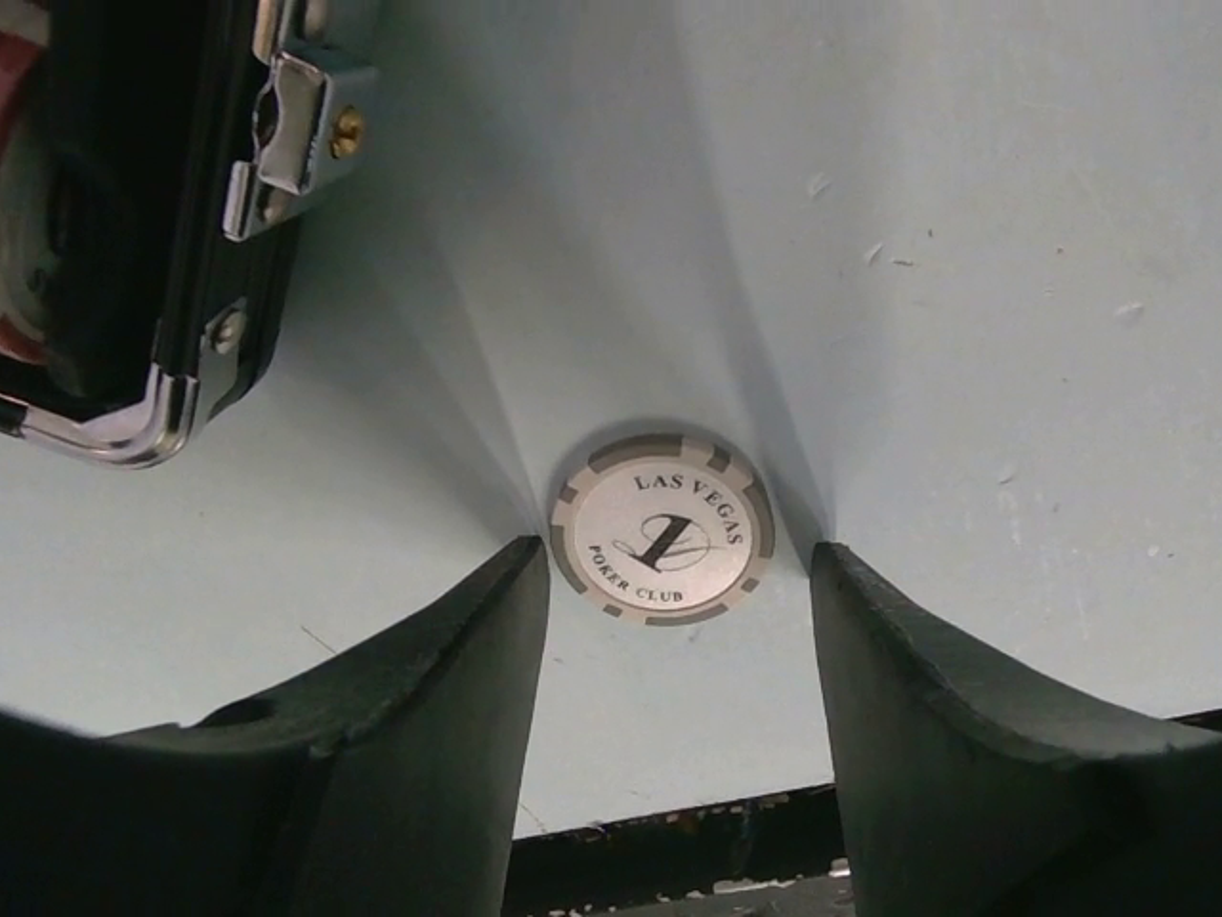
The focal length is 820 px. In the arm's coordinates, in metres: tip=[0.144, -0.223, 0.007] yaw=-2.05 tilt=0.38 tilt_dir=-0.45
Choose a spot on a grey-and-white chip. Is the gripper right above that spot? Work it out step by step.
Grey-and-white chip: pixel (659, 516)
Going straight down, the gripper lands at: (671, 558)
Error right in the image ≈ -0.002 m
Error up in the image ≈ 0.009 m
Image right, in the arm's axes = (cos(yaw), sin(yaw)) = (cos(-2.05), sin(-2.05)) = (-0.461, -0.887)
Image up, in the arm's axes = (-sin(yaw), cos(yaw)) = (0.887, -0.461)
Move = error right × image right + error up × image up = -0.002 × (-0.461, -0.887) + 0.009 × (0.887, -0.461) = (0.009, -0.002) m
Target = tip + move = (0.144, -0.223) + (0.009, -0.002) = (0.153, -0.225) m
Distance to move = √(0.009² + (-0.002)²) = 0.009 m
Lined up (within 0.02 m)? 0.009 < 0.02, so yes
